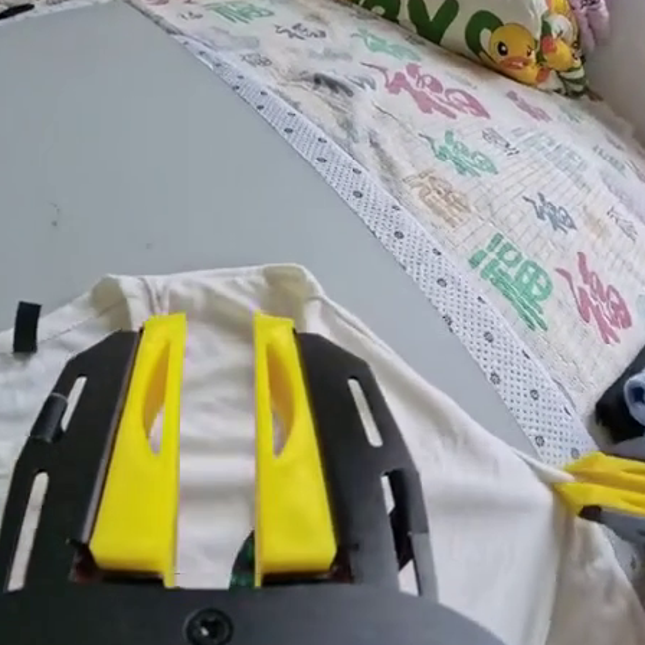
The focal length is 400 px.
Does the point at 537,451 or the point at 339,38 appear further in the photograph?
the point at 339,38

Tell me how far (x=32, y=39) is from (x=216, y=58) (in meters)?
0.588

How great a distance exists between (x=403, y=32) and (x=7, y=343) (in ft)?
5.404

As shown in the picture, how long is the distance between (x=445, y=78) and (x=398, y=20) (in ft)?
1.821

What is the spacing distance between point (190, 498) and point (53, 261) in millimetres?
326

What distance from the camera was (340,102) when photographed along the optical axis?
803 millimetres

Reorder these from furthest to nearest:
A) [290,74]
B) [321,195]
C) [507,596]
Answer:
[290,74] → [321,195] → [507,596]

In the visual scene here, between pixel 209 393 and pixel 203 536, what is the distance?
134 millimetres

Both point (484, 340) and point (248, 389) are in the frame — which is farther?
point (484, 340)

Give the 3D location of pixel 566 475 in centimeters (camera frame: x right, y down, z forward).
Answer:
(28.6, 17.0, 41.1)

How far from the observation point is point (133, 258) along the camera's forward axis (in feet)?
1.458

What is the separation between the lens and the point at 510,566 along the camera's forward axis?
35.4cm

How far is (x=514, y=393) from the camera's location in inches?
19.31

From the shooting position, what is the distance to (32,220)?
17.09 inches

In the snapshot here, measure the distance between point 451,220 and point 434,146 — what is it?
23.8 cm

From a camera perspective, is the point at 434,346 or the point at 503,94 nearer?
the point at 434,346

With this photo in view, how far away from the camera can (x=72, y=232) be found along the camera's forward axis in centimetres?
44.2

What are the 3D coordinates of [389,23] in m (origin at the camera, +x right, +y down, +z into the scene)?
(0.330, -1.164, 1.359)

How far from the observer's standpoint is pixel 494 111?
3.390 ft

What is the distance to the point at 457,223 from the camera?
65.7 cm

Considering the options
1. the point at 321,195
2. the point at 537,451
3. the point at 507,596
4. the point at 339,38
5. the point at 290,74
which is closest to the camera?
the point at 507,596

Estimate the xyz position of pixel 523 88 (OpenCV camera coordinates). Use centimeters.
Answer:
(80.5, -84.9, 131.1)

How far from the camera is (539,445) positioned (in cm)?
45.7
